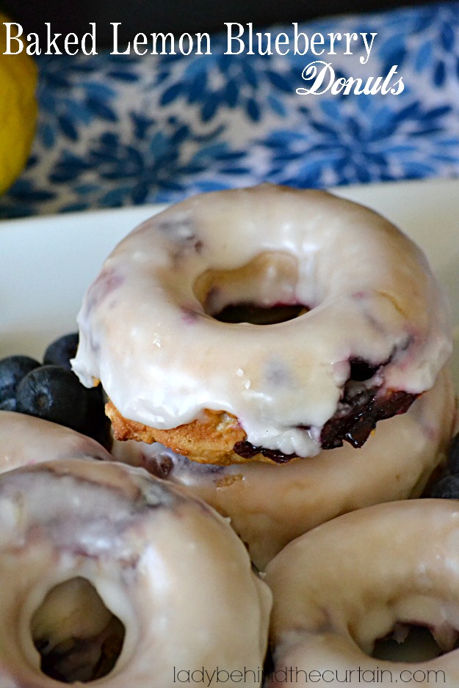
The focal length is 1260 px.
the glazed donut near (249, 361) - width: 0.07 metres.
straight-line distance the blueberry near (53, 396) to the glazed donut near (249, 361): 0.06 metres.
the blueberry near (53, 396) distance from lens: 0.28 metres.
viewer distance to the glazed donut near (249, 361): 0.24 metres.
